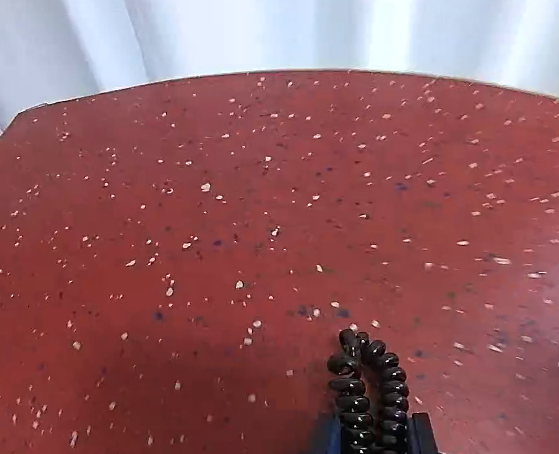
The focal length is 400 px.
Is the gap between the camera and the counter at (305, 217) smaller than 0.23 meters?
Answer:
Yes
Give the range difference of the point at (322, 99) relative to the point at (34, 399). Report lengths in m. Round it.
Answer:
From the camera, the point at (322, 99) is more distant than the point at (34, 399) by 0.08 meters.
What is the distance between the camera and the point at (138, 279)? Report lengths in m. Round it.
Answer:
The point at (138, 279) lies at roughly 0.17 meters from the camera.
Please tell me whether the point at (343, 77) or the point at (77, 287) is farther from the camera.
Answer:
In terms of distance to the camera, between the point at (343, 77) and the point at (77, 287) the larger belongs to the point at (343, 77).
the point at (299, 123) further from lens than the point at (369, 12)
Answer:
No
